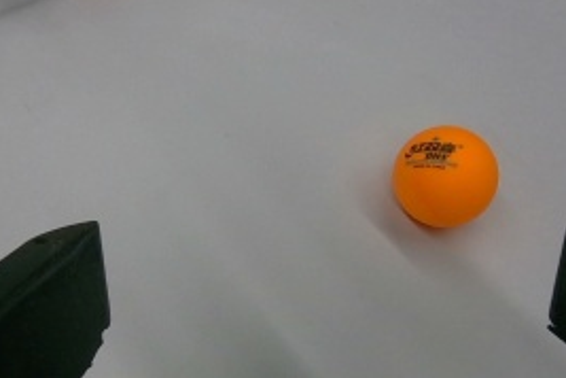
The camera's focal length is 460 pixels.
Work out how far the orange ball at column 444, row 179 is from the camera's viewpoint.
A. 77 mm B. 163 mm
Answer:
B.
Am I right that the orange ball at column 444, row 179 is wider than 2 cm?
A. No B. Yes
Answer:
B.
